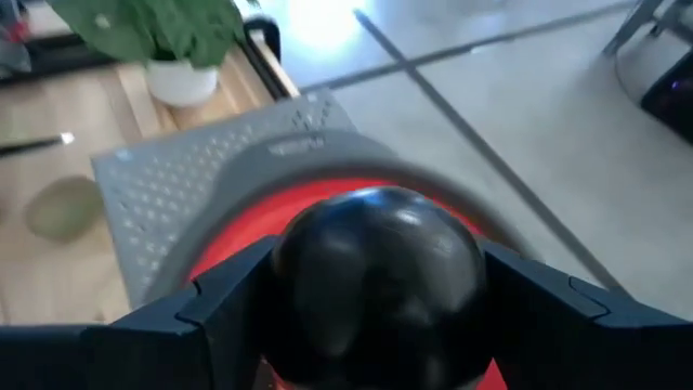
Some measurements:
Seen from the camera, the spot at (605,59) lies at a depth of 2195 millimeters.
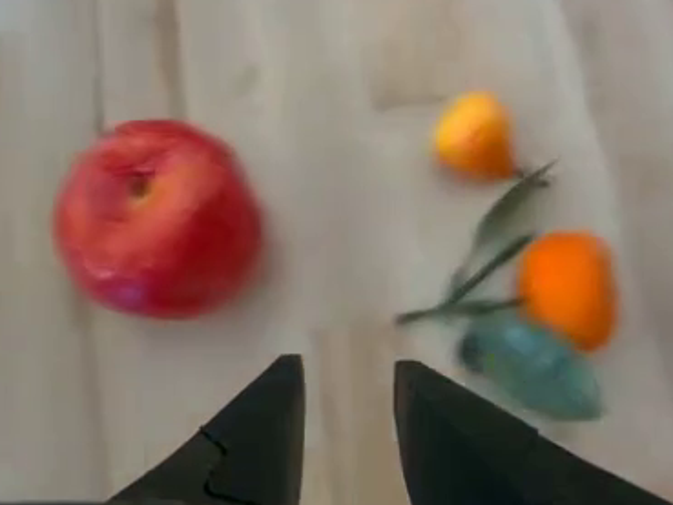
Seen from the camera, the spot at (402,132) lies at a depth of 271 millimeters.
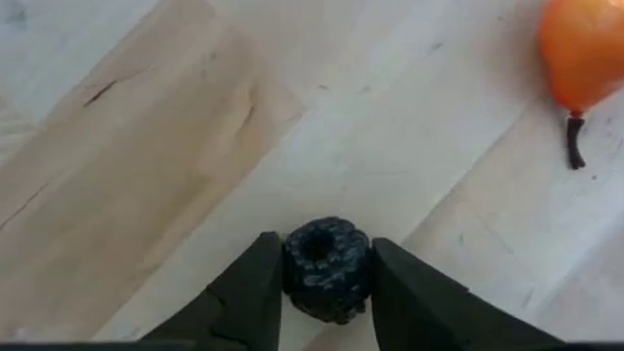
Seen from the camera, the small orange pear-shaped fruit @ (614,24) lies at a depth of 97 millimeters.
